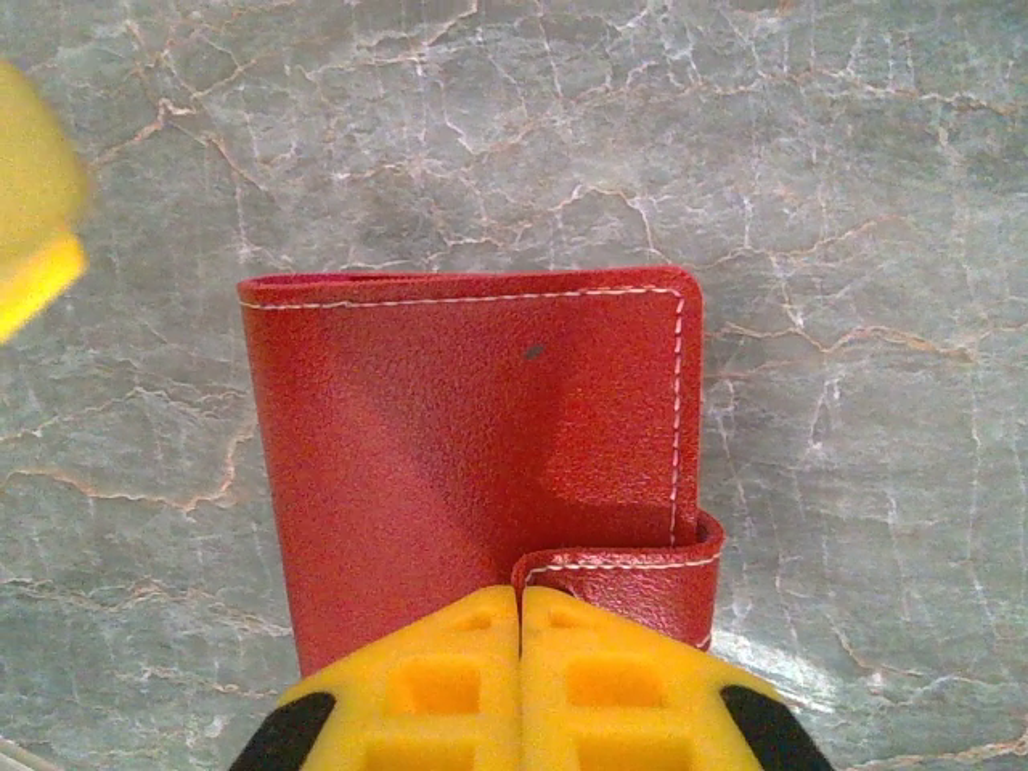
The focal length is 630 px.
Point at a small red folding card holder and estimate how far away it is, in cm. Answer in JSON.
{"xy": [473, 432], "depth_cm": 9.6}
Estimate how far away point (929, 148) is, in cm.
14.1
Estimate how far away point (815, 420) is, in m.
0.152
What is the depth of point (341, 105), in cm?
17.9
